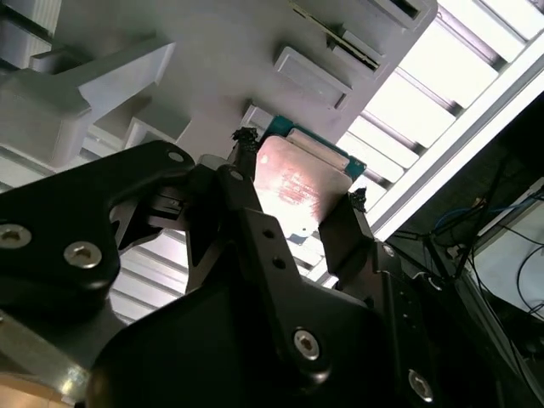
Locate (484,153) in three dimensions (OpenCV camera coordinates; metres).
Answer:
(0.745, -0.171, 1.166)

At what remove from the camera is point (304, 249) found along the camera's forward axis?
34.5 cm

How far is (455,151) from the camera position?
278 millimetres

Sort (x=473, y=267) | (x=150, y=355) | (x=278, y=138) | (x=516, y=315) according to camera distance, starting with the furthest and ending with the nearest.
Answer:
(x=516, y=315) → (x=473, y=267) → (x=278, y=138) → (x=150, y=355)

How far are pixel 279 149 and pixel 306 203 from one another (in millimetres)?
29

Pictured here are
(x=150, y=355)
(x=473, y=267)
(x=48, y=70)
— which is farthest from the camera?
(x=473, y=267)

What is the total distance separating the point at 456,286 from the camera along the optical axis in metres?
1.023

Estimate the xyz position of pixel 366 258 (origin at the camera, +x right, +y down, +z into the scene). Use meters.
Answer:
(0.033, 0.020, 0.117)

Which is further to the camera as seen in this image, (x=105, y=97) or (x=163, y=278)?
(x=163, y=278)

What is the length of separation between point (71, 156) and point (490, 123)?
28.8 cm

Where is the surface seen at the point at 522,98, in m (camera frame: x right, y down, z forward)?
(0.190, -0.079, 0.251)

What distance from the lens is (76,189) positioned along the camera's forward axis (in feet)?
0.251

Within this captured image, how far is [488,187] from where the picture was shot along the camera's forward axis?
48.51 inches

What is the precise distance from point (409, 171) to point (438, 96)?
0.065 meters

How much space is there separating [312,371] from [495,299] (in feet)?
5.683

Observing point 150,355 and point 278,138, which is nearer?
point 150,355

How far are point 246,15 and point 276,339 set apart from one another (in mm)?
224

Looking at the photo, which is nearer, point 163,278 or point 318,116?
point 318,116

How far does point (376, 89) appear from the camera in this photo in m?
0.247

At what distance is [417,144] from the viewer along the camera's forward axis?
10.95 inches

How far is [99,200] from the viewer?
0.254 feet

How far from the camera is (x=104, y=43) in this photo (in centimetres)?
24.0

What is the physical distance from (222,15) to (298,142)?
144 mm
